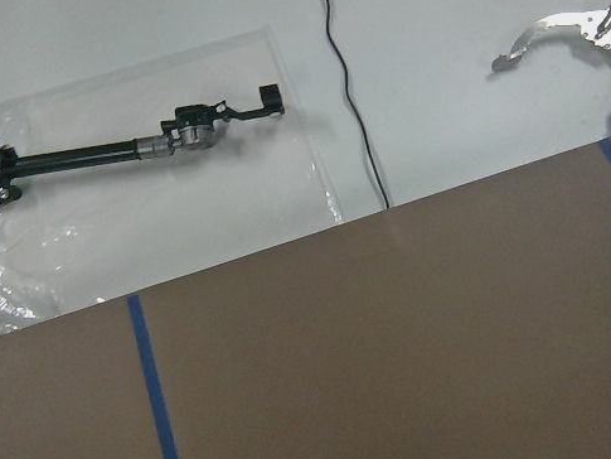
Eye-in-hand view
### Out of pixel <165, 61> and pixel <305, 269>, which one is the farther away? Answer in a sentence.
Pixel <165, 61> is the farther one.

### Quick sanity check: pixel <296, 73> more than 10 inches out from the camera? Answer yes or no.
Yes

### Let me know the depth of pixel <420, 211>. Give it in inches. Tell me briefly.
Roughly 18.2 inches from the viewpoint.

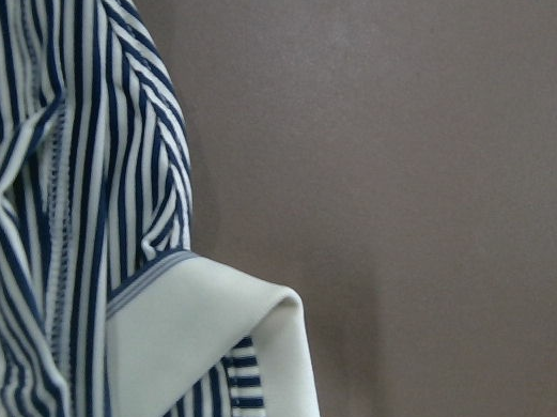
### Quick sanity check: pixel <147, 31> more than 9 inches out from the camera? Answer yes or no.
No

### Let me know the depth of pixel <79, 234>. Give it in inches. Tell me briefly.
Roughly 6.4 inches from the viewpoint.

